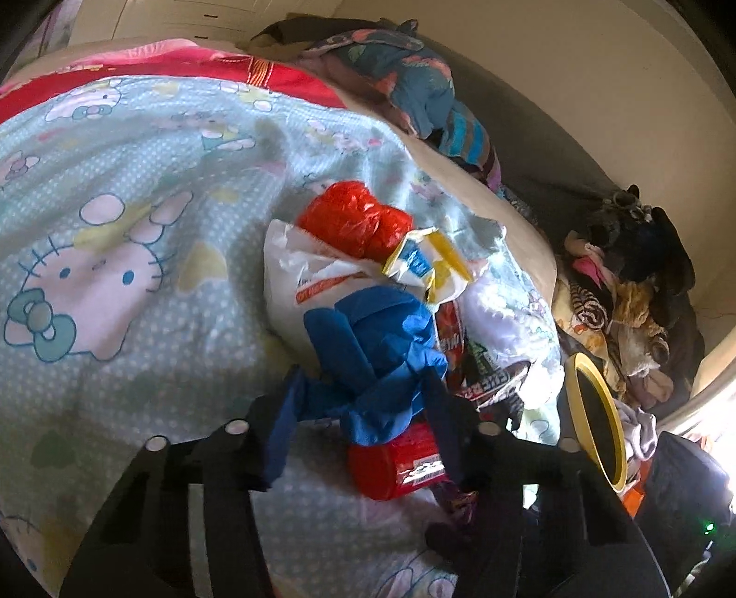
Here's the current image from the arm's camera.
Input: How much distance separates the camera from the red crinkled bag located at (353, 220)? Give it in centimetres.
Output: 19.3 centimetres.
Input: Between the yellow-and-white wrapper located at (428, 262) and the red tube located at (395, 462), which is nearer the lens?
Output: The red tube.
Input: Given the spot at (322, 282) and the spot at (324, 374), return the one closer to the camera.
Output: The spot at (324, 374).
Input: Which sits closer to the camera, the crumpled blue glove located at (377, 359) or the white plastic bag located at (293, 271), in this frame?
Output: The crumpled blue glove.
Input: Is the distance from the camera to the spot at (213, 179) greater than the distance to the spot at (521, 138)? (Y/N)
Output: N.
